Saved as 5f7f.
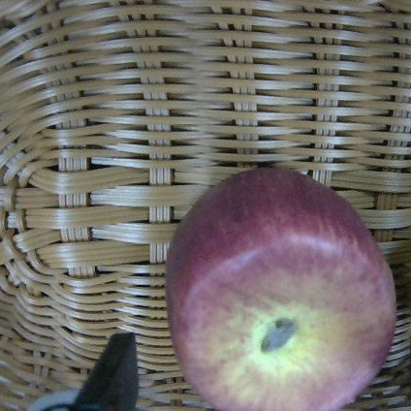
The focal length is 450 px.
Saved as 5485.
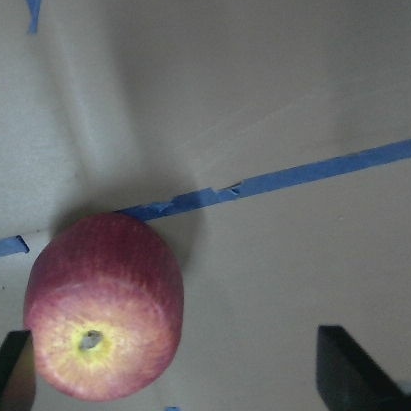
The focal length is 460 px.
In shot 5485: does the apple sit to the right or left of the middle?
left
